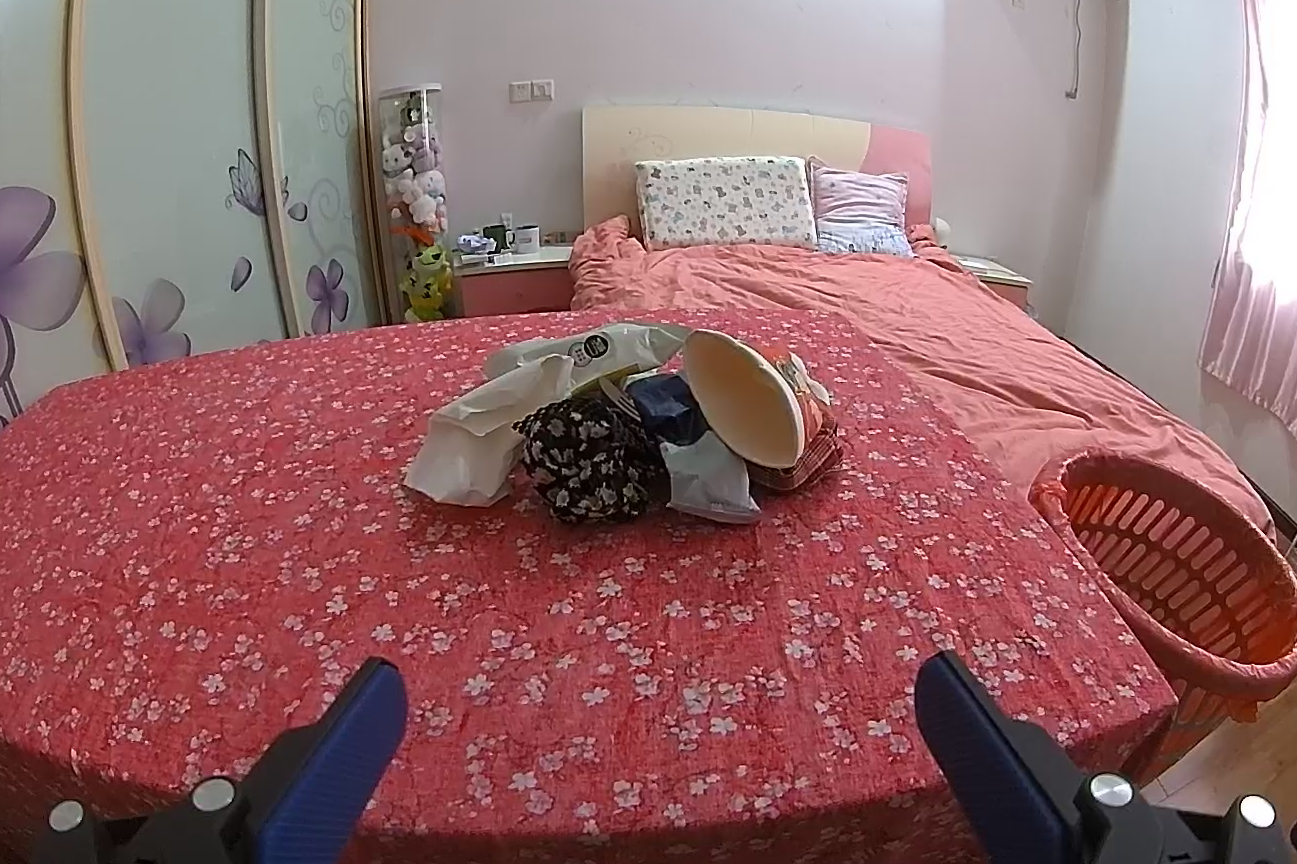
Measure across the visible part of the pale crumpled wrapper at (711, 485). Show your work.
True size ≈ 5.2 cm
Opposite edges: (705, 432), (715, 521)
Size in pixels = √((715 − 705)² + (521 − 432)²) = 90 px
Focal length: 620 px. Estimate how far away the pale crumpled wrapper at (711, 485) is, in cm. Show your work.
Distance = focal length × true size ÷ size in pixels = 620 × 5.2 ÷ 90 = 35.8 cm
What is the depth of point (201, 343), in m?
1.118
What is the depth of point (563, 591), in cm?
30.4
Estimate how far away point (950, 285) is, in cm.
189.5
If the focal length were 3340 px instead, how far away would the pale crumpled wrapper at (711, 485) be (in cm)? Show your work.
Distance = focal length × true size ÷ size in pixels = 3340 × 5.2 ÷ 90 = 193.0 cm
